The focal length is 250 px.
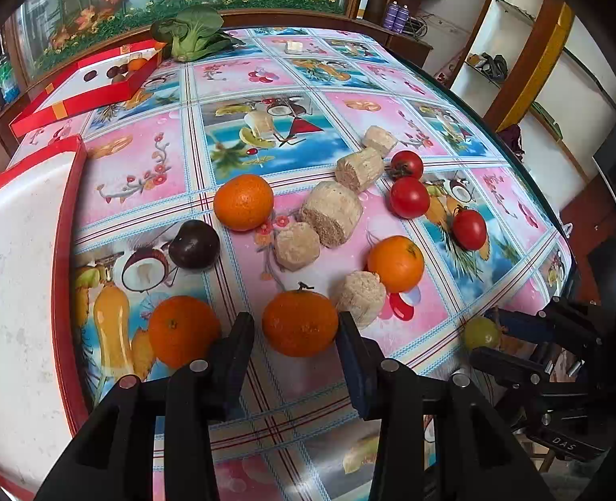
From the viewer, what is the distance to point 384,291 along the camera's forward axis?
0.419 ft

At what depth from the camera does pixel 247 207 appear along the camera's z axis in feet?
0.43

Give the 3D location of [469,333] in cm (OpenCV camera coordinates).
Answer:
(10.6, 5.3, 13.0)

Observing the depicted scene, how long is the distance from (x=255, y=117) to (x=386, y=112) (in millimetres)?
167

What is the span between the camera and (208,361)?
76mm

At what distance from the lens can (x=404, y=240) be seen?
0.14 metres

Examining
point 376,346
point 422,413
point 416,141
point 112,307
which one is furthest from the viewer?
point 416,141

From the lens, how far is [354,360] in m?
0.08

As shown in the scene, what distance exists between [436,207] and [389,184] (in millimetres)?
48

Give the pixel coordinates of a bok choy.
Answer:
[190, 33]

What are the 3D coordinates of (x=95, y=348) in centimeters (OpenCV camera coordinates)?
(-12.4, 5.7, 9.6)

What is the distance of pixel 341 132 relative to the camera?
22.3cm

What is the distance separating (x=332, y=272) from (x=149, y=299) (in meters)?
0.11

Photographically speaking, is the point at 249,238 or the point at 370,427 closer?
the point at 370,427

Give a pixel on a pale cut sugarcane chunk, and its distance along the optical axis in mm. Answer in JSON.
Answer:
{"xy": [360, 298], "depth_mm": 122}

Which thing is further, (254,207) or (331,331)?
(254,207)

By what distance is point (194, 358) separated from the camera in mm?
90

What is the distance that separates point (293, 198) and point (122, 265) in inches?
4.94

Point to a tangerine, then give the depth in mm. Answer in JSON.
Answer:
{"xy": [299, 323], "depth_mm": 98}

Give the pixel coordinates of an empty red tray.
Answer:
(67, 231)

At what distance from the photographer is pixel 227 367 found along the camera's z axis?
7.5cm

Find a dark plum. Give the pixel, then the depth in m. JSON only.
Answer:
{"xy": [194, 244], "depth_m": 0.118}

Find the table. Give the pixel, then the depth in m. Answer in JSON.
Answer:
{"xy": [233, 92], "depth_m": 0.233}
